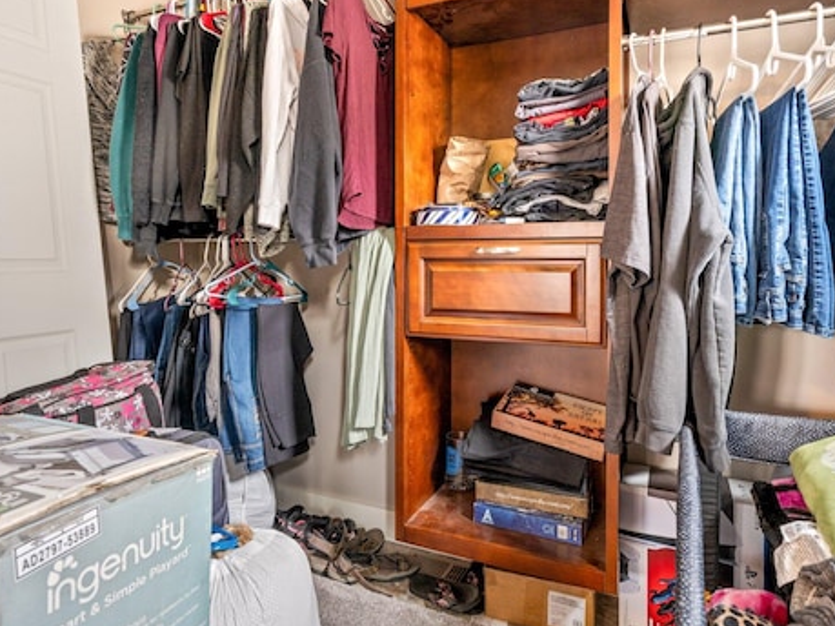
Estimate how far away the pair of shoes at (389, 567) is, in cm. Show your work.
Endpoints: (360, 570), (418, 569)
Real size: about 19.3 cm
Size in pixels = sqrt((418 - 360)^2 + (570 - 569)^2) = 58 px
Focal length: about 490 px
Depth = focal length * real size / size in pixels = 490 * 19.3 / 58 = 163.1 cm
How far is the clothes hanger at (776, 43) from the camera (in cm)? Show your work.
Endpoints: (772, 9), (772, 76)
Real size: about 13.9 cm
Size in pixels = 76 - 9 = 67 px
Depth = focal length * real size / size in pixels = 490 * 13.9 / 67 = 101.7 cm
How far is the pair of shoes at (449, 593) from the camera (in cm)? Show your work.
Endpoints: (408, 590), (482, 597)
Real size: about 22.8 cm
Size in pixels = sqrt((482 - 408)^2 + (597 - 590)^2) = 74 px
Depth = focal length * real size / size in pixels = 490 * 22.8 / 74 = 151.0 cm
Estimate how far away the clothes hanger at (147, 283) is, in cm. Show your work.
Endpoints: (160, 258), (120, 312)
Real size: about 24.9 cm
Size in pixels = sqrt((160 - 120)^2 + (312 - 258)^2) = 67 px
Depth = focal length * real size / size in pixels = 490 * 24.9 / 67 = 182.1 cm
